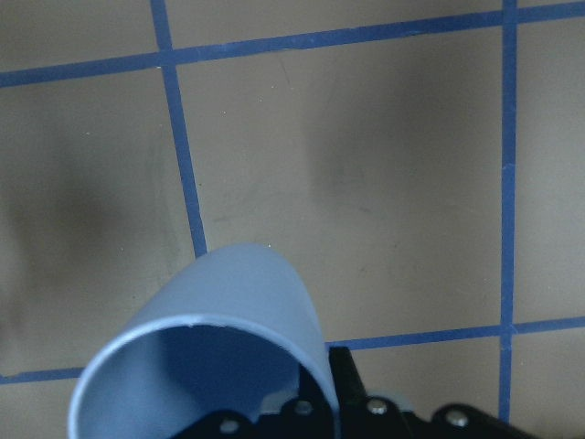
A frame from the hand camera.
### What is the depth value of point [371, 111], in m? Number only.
0.301

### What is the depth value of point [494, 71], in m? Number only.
0.294

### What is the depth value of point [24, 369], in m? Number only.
0.359

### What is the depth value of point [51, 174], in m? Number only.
0.313

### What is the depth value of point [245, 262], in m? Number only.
0.200

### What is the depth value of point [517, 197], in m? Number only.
0.318

